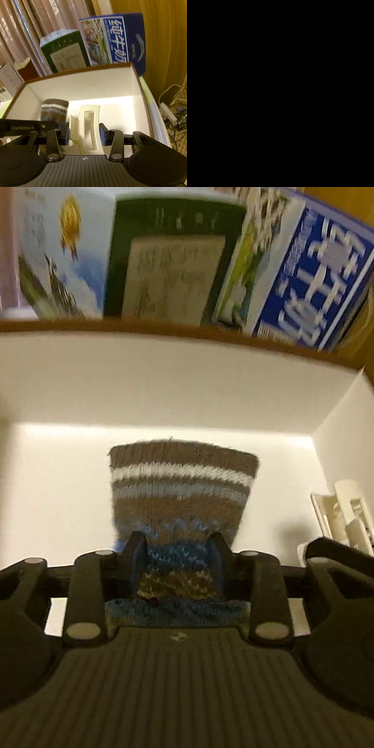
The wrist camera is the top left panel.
The camera sees the surface at (9,50) at a depth of 1.070 m.
In this image, the depth of the pleated beige curtain at (6,28) is roughly 0.870 m.
Comparing the surface at (39,135) with the surface at (141,109), the nearer to the camera is the surface at (39,135).
Looking through the camera, the pale label panel at (68,53) is about 0.305 m away.
